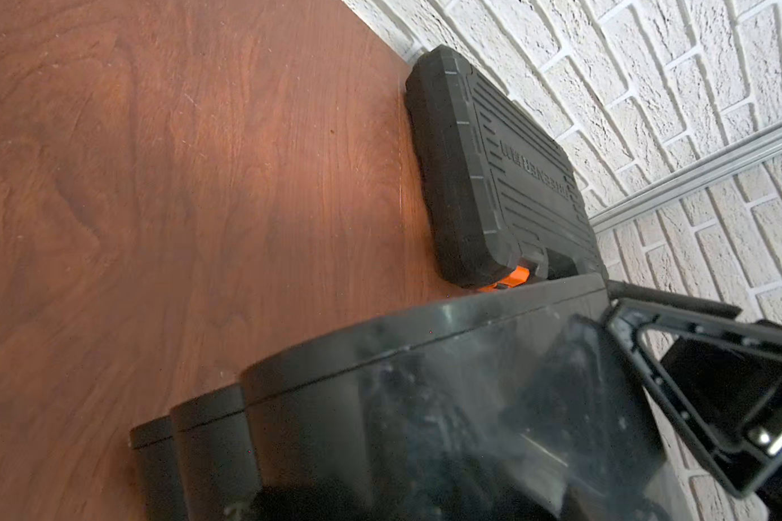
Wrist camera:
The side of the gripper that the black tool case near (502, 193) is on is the right.
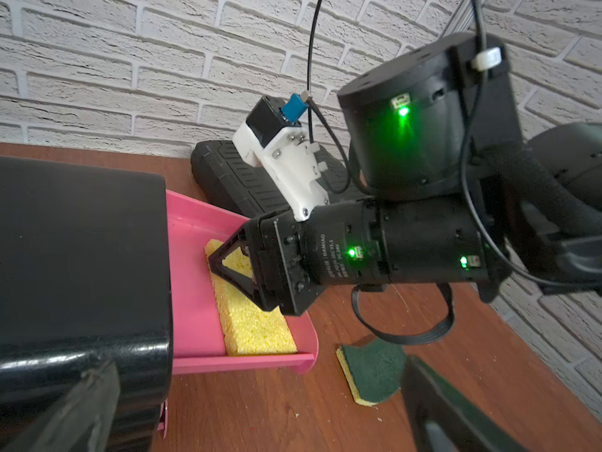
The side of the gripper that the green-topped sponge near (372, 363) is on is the right.
